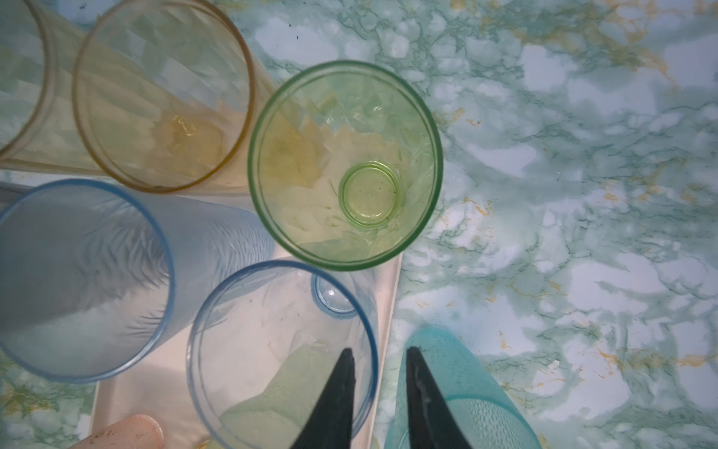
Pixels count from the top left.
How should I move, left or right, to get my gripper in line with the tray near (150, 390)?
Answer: Left
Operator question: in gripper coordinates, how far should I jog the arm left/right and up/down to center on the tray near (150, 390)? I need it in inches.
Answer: Left 8.9 inches, down 6.6 inches
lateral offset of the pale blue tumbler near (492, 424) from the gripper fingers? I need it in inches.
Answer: Right 2.4 inches
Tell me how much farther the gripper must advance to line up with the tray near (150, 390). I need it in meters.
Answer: 0.090 meters
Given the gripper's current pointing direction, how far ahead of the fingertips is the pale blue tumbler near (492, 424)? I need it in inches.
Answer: 0.4 inches
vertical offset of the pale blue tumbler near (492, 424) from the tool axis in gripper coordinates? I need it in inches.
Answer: Down 2.3 inches
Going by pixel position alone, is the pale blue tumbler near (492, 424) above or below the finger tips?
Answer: Below
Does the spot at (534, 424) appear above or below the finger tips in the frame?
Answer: Below
